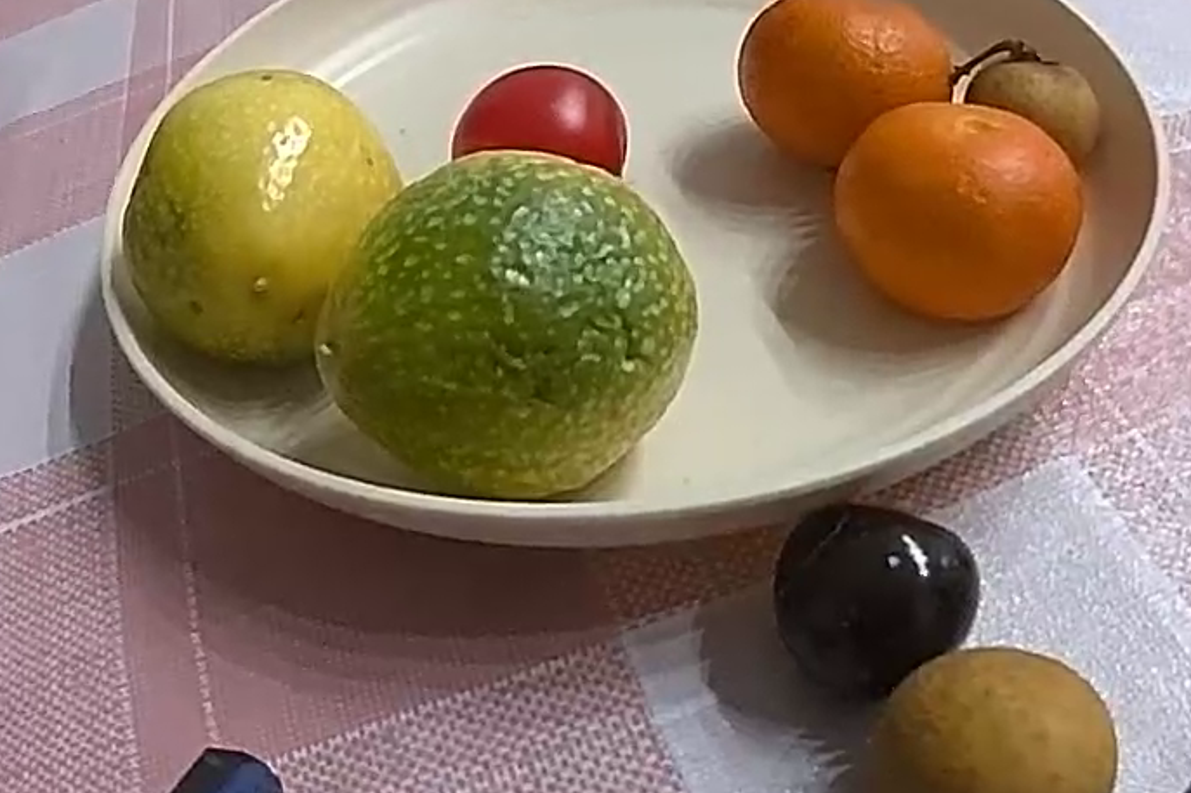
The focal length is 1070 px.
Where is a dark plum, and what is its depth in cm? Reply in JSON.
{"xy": [867, 597], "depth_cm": 14.6}
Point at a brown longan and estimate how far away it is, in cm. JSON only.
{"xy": [990, 781], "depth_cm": 12.5}
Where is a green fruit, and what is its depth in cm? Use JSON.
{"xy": [506, 321], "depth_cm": 14.2}
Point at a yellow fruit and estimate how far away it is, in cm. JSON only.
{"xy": [252, 217], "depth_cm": 16.4}
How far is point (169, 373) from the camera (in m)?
0.173
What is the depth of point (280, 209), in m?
0.166
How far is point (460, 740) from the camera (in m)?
0.155
